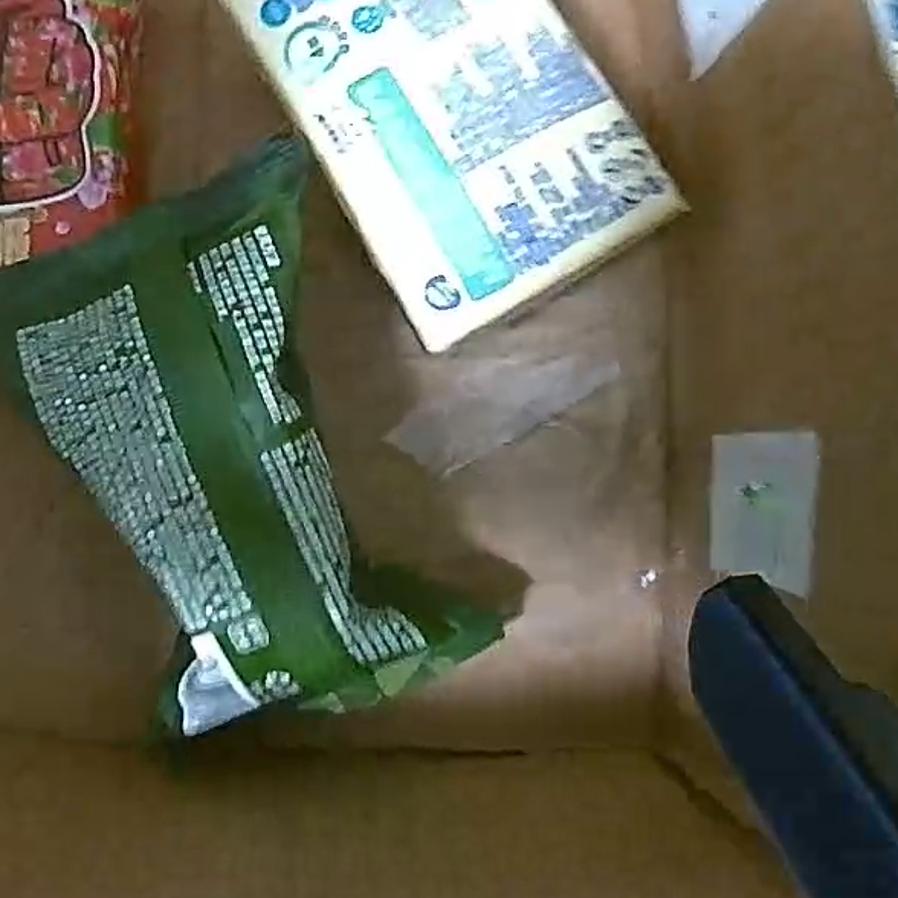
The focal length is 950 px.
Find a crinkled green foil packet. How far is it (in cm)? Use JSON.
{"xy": [213, 437], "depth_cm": 17.1}
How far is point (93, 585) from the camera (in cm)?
22.0
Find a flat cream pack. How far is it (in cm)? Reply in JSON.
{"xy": [458, 98], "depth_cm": 18.5}
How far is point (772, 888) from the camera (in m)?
0.123
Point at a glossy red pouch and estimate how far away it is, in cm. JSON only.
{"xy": [14, 113], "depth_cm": 21.8}
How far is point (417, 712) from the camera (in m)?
0.209
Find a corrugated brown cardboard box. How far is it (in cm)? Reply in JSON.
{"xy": [31, 849], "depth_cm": 14.6}
